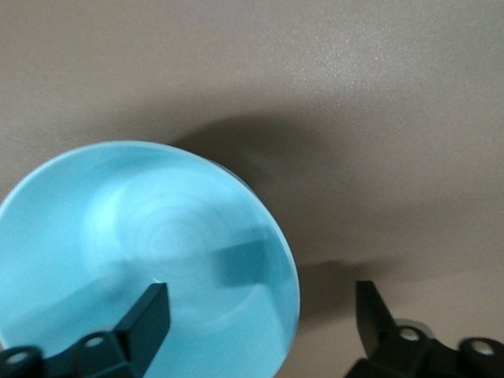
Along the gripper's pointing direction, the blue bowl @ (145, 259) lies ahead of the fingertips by 1 cm.
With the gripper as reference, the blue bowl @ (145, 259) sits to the left.
